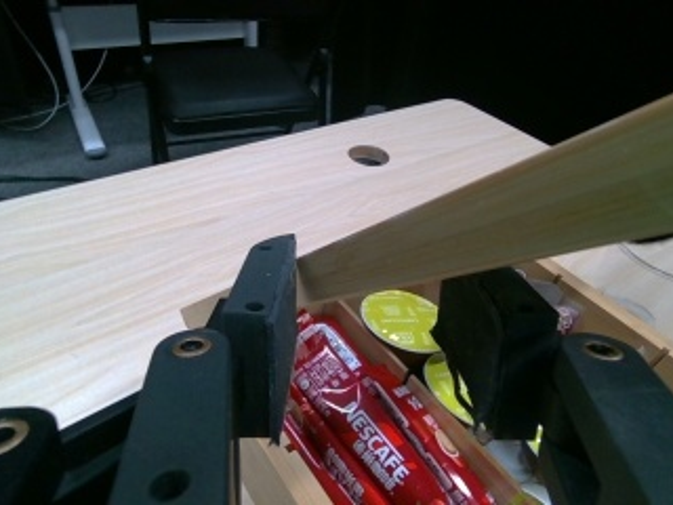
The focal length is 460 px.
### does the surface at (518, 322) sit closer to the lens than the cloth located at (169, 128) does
Cloth not visible.

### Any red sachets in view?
Yes.

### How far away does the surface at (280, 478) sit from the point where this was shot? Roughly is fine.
0.18 m.

